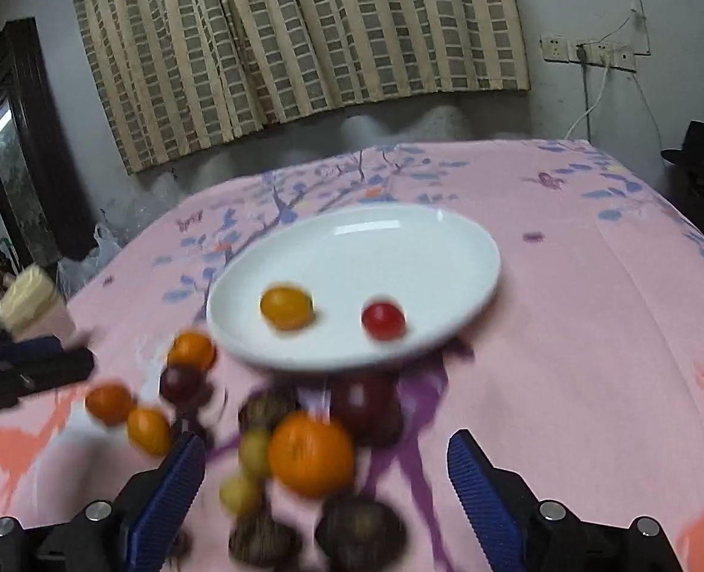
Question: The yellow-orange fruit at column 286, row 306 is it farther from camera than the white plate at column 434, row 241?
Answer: No

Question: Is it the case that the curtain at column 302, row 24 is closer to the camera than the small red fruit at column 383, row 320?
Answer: No

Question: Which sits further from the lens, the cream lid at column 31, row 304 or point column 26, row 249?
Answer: Point column 26, row 249

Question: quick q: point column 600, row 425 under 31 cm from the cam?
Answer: Yes

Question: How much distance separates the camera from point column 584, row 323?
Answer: 236 mm

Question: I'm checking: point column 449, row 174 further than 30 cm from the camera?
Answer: Yes

